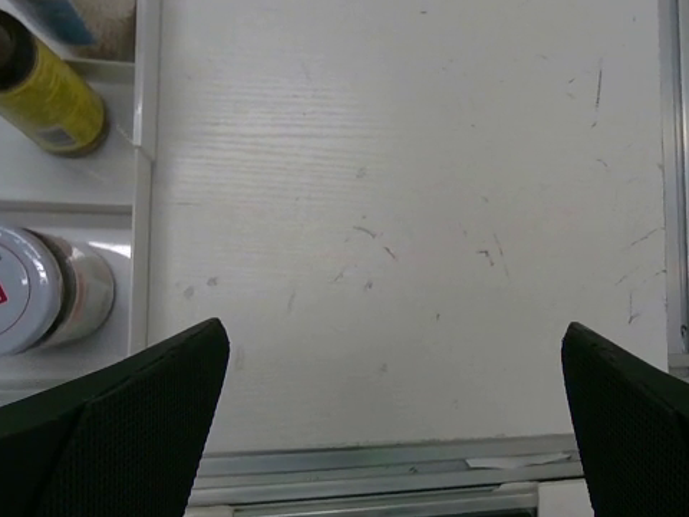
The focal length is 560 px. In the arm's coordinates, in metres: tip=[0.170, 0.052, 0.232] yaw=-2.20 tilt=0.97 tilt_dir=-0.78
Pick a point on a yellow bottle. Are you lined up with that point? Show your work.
Yellow bottle: at (6, 66)
Spot straight below the gripper: (334, 318)
Gap right in the picture ≈ -0.145 m
Gap up in the picture ≈ 0.106 m
Picture right, in the arm's axes = (cos(yaw), sin(yaw)) = (cos(-2.20), sin(-2.20)) = (-0.589, -0.808)
Picture up, in the arm's axes = (-sin(yaw), cos(yaw)) = (0.808, -0.589)
Move = gap right × picture right + gap up × picture up = -0.145 × (-0.589, -0.808) + 0.106 × (0.808, -0.589) = (0.171, 0.055) m
New position = tip + move = (0.170, 0.052) + (0.171, 0.055) = (0.341, 0.107) m
Length of the move = √(0.171² + 0.055²) = 0.180 m
Lined up (within 0.02 m)? 0.180 ≥ 0.02, so no
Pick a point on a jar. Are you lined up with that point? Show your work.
Jar: at (32, 289)
Spot straight below the gripper: (334, 318)
Gap right in the picture ≈ -0.139 m
Gap up in the picture ≈ 0.014 m
Picture right, in the arm's axes = (cos(yaw), sin(yaw)) = (cos(-2.20), sin(-2.20)) = (-0.589, -0.808)
Picture up, in the arm's axes = (-sin(yaw), cos(yaw)) = (0.808, -0.589)
Move = gap right × picture right + gap up × picture up = -0.139 × (-0.589, -0.808) + 0.014 × (0.808, -0.589) = (0.093, 0.104) m
New position = tip + move = (0.170, 0.052) + (0.093, 0.104) = (0.263, 0.156) m
Length of the move = √(0.093² + 0.104²) = 0.140 m
Lined up (within 0.02 m)? 0.140 ≥ 0.02, so no
